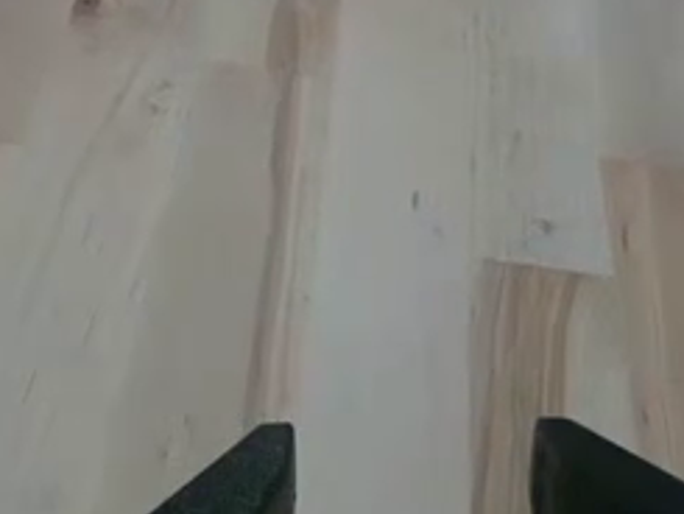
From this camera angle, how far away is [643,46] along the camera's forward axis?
0.33 metres

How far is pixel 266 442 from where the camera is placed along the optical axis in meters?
0.10

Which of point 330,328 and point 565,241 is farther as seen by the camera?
point 565,241

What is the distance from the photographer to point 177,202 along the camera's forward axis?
0.25m

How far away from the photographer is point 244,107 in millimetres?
280

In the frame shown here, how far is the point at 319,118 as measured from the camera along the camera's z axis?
28.2 cm

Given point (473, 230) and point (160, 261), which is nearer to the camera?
point (160, 261)

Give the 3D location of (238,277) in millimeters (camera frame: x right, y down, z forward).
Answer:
(-28, 6, 242)

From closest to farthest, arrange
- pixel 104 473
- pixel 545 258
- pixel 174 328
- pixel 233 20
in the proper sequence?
pixel 104 473 → pixel 174 328 → pixel 545 258 → pixel 233 20

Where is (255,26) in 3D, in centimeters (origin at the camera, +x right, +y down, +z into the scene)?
(-2.9, -7.6, 30.4)

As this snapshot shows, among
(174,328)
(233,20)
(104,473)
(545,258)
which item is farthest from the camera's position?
(233,20)

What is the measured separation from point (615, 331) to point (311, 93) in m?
0.12

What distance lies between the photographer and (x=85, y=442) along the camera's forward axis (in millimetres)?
207

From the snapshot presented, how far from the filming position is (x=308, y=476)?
210mm

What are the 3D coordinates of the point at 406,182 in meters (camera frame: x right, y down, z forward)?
(0.019, -0.022, 0.271)

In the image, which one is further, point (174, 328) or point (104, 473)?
point (174, 328)

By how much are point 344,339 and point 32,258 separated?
0.08 meters

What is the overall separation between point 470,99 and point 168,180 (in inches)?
4.06

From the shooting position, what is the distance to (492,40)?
0.32 meters

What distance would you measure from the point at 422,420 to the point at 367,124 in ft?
0.34

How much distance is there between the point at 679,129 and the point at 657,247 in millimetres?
55

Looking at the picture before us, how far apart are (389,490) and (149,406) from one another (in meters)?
0.06

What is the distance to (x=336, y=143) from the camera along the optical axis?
276mm
